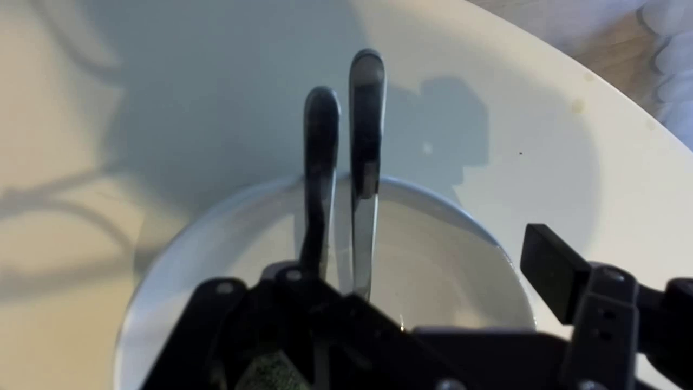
<question>Which one is more distant from the lens: the surface at 550,136 or the surface at 53,148?</question>
<answer>the surface at 550,136</answer>
<question>what depth is the surface at 260,69 at
Report lengths in centimetres.</question>
<answer>~20.4 centimetres</answer>
<question>When you look at this picture and think about how far things are from the camera, which would you say is nearer, the surface at 524,373 or the surface at 221,79?</question>
<answer>the surface at 524,373</answer>
<question>Could you tell me how far apart the surface at 93,171 and the surface at 550,136 really are (centimetres)?</question>
<answer>~24.6 centimetres</answer>
<question>How far would I have to move to get from the surface at 260,69 to the surface at 53,148 in a straight line (centimetres)?</question>
<answer>~10.8 centimetres</answer>
<question>Tell me how far into the scene the surface at 93,171 sits, measured from the camera. Report lengths in centimetres.</question>
<answer>~19.9 centimetres</answer>
